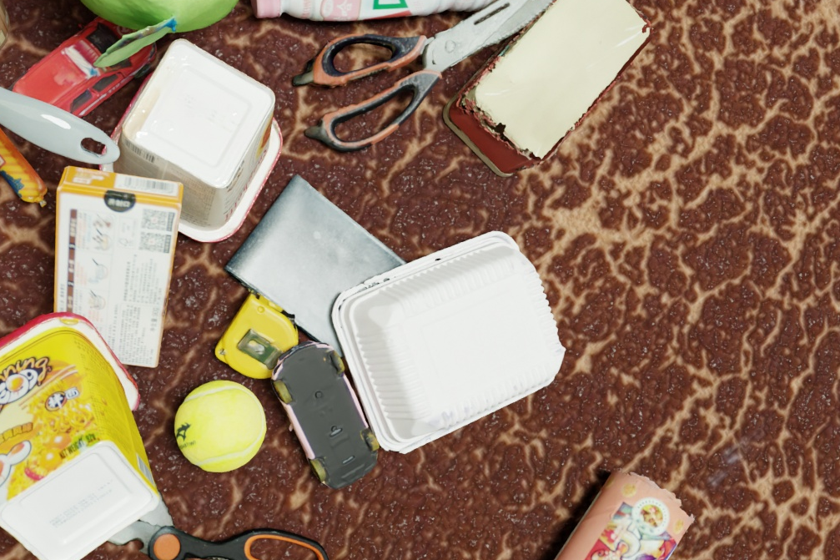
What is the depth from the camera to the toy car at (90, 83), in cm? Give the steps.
Opposite edges: (11, 88), (154, 45)
Actual size parallel to the image plane ≈ 11.1 cm
Size in the image = √((154 - 11)² + (88 - 45)²) = 149 px
Focal length ≈ 770 px
Distance = focal length · actual size / size in the image = 770 · 11.1 / 149 = 57.4 cm
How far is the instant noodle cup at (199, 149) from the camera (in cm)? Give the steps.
Opposite edges: (263, 84), (178, 231)
Actual size parallel to the image plane ≈ 12.0 cm
Size in the image = √((263 - 178)² + (231 - 84)²) = 170 px
Distance = focal length · actual size / size in the image = 770 · 12.0 / 170 = 54.4 cm
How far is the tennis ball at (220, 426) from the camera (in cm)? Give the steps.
Opposite edges: (174, 426), (266, 426)
Actual size parallel to the image plane ≈ 6.7 cm
Size in the image = 266 - 174 = 92 px
Distance = focal length · actual size / size in the image = 770 · 6.7 / 92 = 56.1 cm
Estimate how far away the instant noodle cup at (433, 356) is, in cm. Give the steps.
Opposite edges: (352, 379), (548, 302)
Actual size parallel to the image plane ≈ 16.3 cm
Size in the image = √((548 - 352)² + (379 - 302)²) = 211 px
Distance = focal length · actual size / size in the image = 770 · 16.3 / 211 = 59.5 cm
